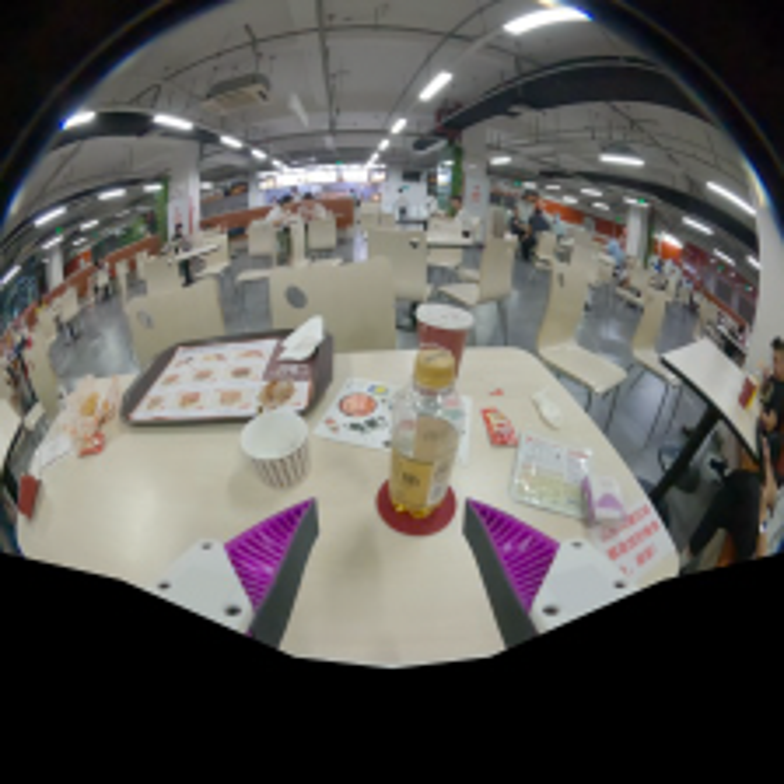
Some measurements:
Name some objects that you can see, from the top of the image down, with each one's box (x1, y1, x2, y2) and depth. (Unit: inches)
beige chair: [308, 214, 336, 256]; 137.0 in
beige chair: [248, 220, 276, 259]; 127.4 in
beige chair: [368, 228, 434, 304]; 64.3 in
beige chair: [438, 238, 514, 343]; 68.1 in
beige chair: [144, 256, 182, 294]; 66.5 in
beige chair: [270, 259, 396, 354]; 32.8 in
beige chair: [536, 262, 626, 410]; 49.4 in
beige chair: [126, 280, 224, 371]; 27.4 in
red paper cup: [416, 304, 476, 374]; 17.1 in
crumpled white napkin: [280, 315, 326, 360]; 22.8 in
brown serving tray: [119, 329, 332, 427]; 19.6 in
plastic bottle: [388, 346, 466, 518]; 8.6 in
crumpled white napkin: [532, 388, 564, 430]; 18.9 in
striped paper cup: [242, 410, 312, 490]; 13.7 in
red sauce packet: [483, 410, 518, 448]; 16.7 in
clear plastic packet: [511, 434, 592, 522]; 14.0 in
red round coaster: [378, 483, 455, 536]; 11.9 in

